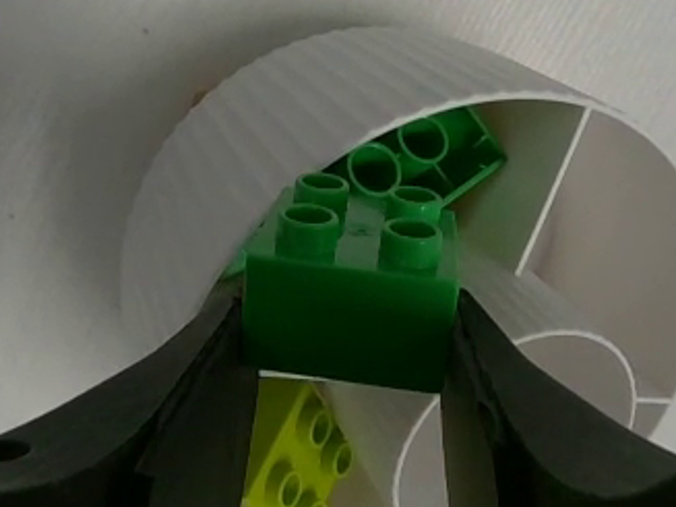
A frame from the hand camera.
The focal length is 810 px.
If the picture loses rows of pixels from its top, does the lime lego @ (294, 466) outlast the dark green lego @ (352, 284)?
yes

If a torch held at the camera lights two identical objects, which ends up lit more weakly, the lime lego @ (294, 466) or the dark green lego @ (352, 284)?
the lime lego

